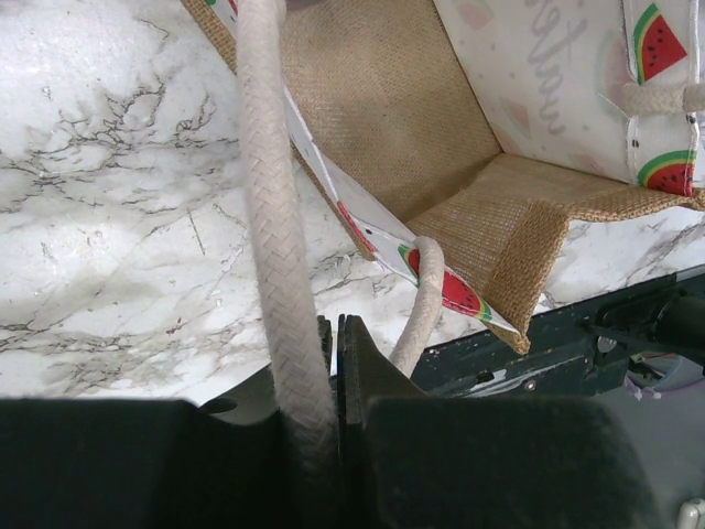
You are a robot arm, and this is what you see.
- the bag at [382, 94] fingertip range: 18.7 centimeters.
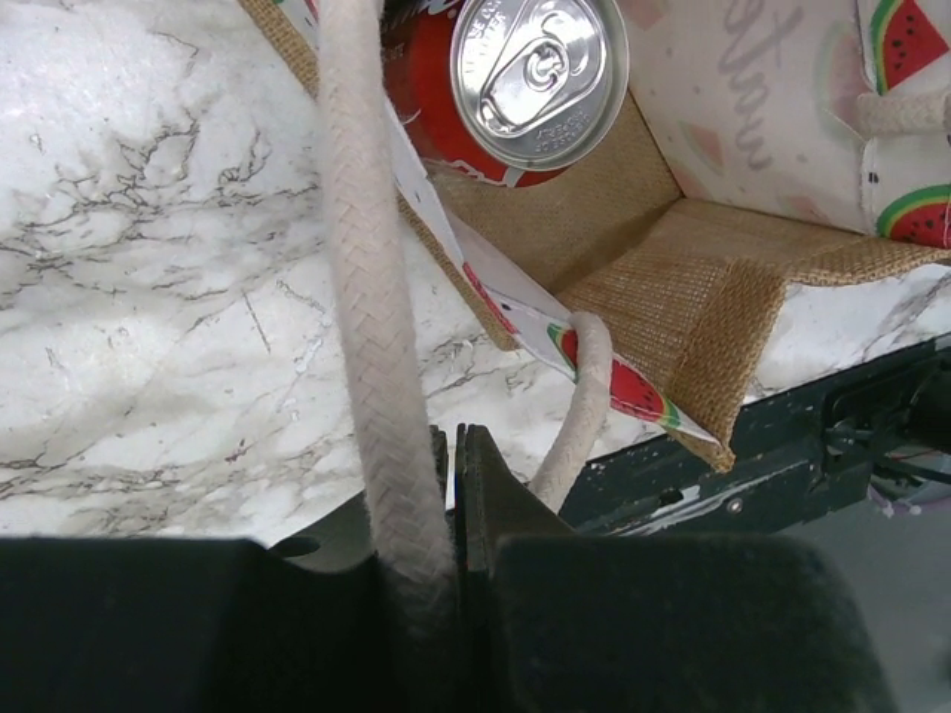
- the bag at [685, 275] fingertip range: 11.4 centimeters.
